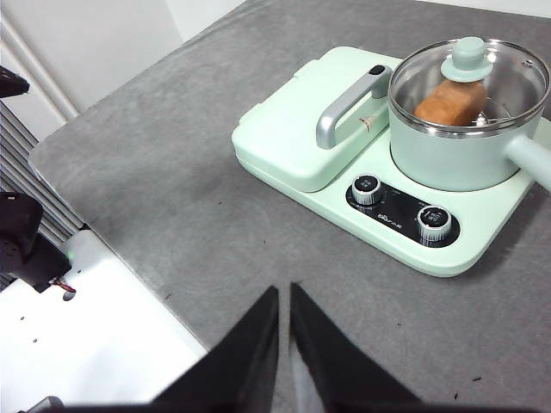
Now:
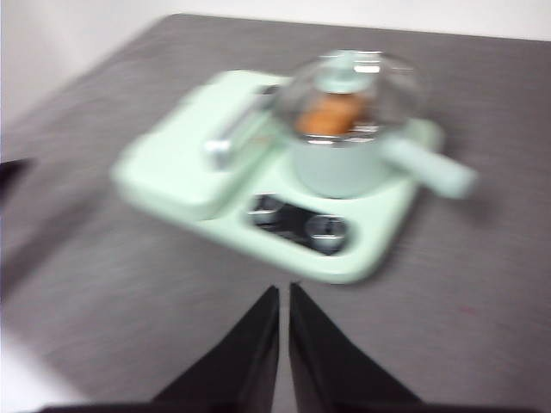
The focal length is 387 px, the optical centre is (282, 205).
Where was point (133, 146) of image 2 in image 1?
[235, 114]
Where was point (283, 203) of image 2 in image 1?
[382, 187]
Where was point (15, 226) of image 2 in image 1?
[130, 176]
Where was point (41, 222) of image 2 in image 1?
[152, 175]
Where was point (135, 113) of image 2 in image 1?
[239, 81]
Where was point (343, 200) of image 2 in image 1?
[447, 192]
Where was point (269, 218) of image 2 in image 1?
[367, 200]
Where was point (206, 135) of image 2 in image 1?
[311, 111]
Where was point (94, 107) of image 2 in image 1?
[201, 71]
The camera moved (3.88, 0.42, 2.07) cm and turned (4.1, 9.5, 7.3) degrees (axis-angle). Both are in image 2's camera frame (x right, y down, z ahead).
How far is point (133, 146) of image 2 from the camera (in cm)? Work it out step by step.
In image 1: (235, 114)
Lens distortion: small
Without the rotation = (235, 114) rotated by (-4.1, -9.5, -7.3) degrees = (159, 151)
Disparity in x = 159 - 133 = 26 px
Pixels from centre = 159 - 282 = -123 px
Depth = (focal length * move right - pixels from centre * move ahead) / disparity = (387 * 3.88 - (-123) * 2.07) / 26 = (1501.56 - (-254.61)) / 26 = 1756.17 / 26 = 67.5 cm
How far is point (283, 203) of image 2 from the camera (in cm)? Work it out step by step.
In image 1: (382, 187)
Lens distortion: small
Without the rotation = (382, 187) rotated by (-4.1, -9.5, -7.3) degrees = (315, 207)
Disparity in x = 315 - 283 = 32 px
Pixels from centre = 315 - 282 = 33 px
Depth = (focal length * move right - pixels from centre * move ahead) / disparity = (387 * 3.88 - 33 * 2.07) / 32 = (1501.56 - 68.31) / 32 = 1433.25 / 32 = 44.8 cm
